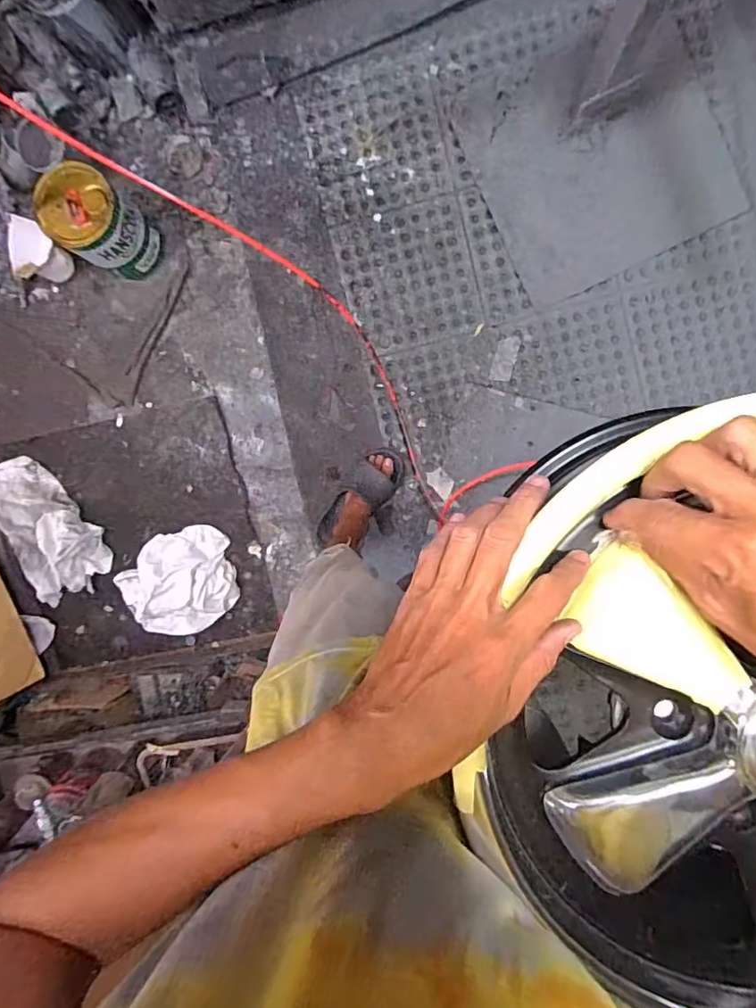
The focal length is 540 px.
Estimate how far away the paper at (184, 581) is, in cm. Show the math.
Opposite edges: (113, 581), (237, 581)
Real span ~ 30.3 cm
Span in the image = 237 - 113 = 124 px
Distance from the camera = focal length * real span / span in the image = 540 * 30.3 / 124 = 132.0 cm
